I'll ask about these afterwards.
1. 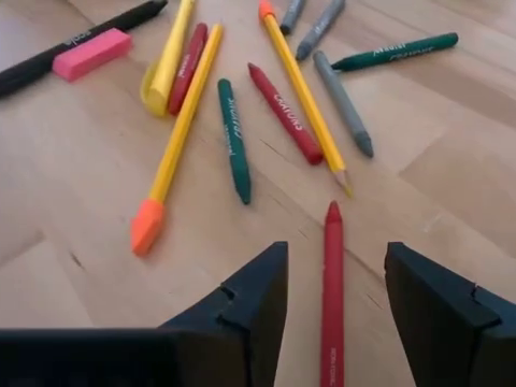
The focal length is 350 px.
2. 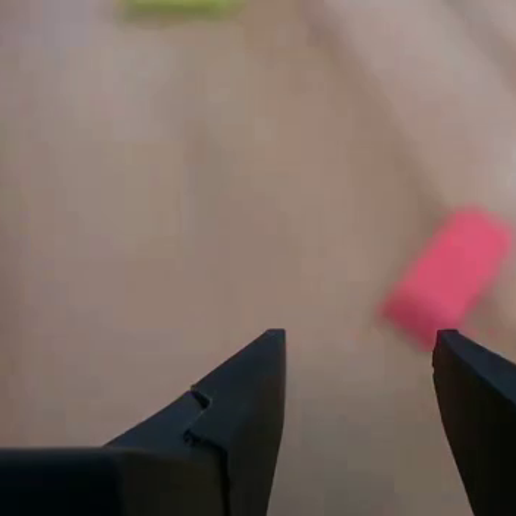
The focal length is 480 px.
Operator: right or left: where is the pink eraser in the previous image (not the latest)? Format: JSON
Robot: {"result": "left"}
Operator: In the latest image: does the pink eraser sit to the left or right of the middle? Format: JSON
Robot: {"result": "right"}
